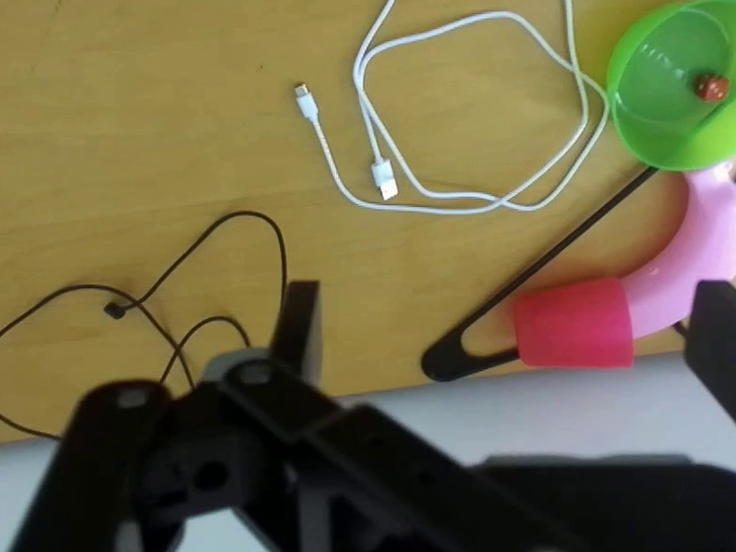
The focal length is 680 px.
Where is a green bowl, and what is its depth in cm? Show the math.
Position in the image: (722, 36)
Opposite edges: (688, 1), (715, 163)
Span in the image = √((715 - 688)² + (163 - 1)²) = 164 px
Physical span ≈ 11.7 cm
Depth = focal length · physical span / span in the image = 680 · 11.7 / 164 = 48.5 cm
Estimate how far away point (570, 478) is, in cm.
9.1
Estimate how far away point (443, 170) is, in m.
0.521
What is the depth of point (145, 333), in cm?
57.8
